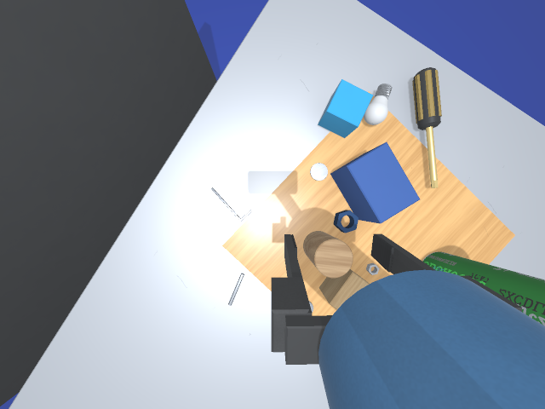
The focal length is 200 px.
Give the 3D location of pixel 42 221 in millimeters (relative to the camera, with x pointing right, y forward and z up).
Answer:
(-538, 461, -39)

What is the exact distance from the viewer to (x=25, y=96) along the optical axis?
32.0 cm

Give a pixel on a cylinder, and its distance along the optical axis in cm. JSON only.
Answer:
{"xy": [328, 254], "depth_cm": 19.9}

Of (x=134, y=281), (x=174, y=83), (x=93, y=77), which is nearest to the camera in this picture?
(x=134, y=281)

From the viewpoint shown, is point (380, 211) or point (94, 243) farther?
point (94, 243)

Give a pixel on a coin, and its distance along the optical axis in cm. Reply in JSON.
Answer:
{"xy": [318, 171], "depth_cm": 26.0}

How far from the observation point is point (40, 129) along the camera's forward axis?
1.185ft

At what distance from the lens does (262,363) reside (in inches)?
10.34

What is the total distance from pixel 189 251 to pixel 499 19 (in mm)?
1892

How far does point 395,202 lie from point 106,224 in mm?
837

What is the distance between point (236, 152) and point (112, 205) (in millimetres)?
616

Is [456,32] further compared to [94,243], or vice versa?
[456,32]

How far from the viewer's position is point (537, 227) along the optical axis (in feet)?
0.899

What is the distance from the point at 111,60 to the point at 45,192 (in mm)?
319

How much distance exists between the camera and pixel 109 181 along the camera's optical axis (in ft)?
1.893

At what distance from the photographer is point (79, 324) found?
25.5 cm

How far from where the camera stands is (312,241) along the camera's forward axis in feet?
0.738

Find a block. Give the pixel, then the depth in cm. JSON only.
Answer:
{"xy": [375, 185], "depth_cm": 20.8}

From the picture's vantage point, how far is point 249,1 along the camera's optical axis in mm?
1026

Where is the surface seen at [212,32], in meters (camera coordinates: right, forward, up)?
(-0.310, 1.021, 0.887)

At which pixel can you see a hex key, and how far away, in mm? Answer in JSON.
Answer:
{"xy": [230, 208], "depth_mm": 258}

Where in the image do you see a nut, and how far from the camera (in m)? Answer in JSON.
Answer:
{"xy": [351, 224], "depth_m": 0.256}
